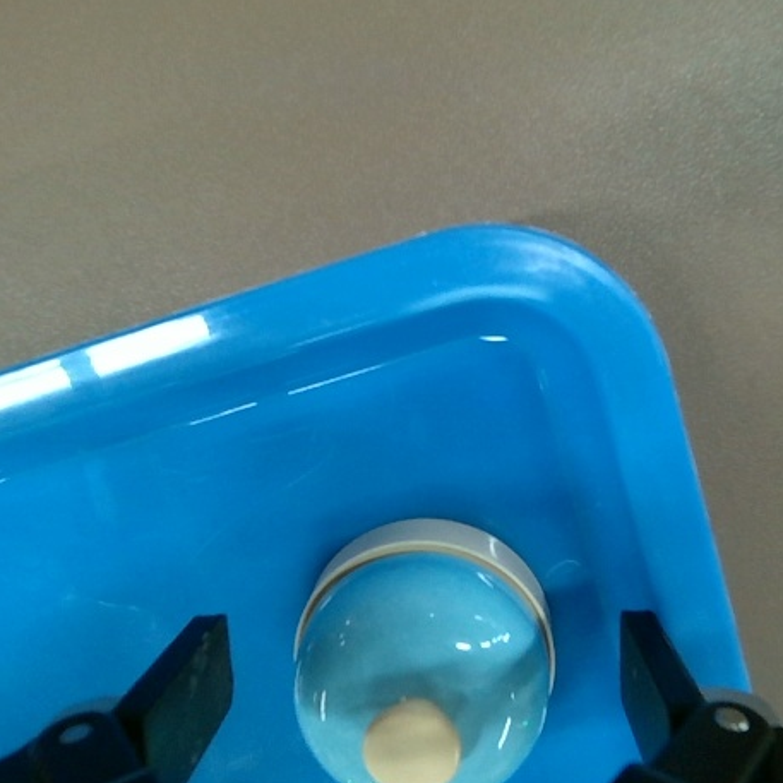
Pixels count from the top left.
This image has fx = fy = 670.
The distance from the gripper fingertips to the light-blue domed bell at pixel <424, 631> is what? around 0.027 m
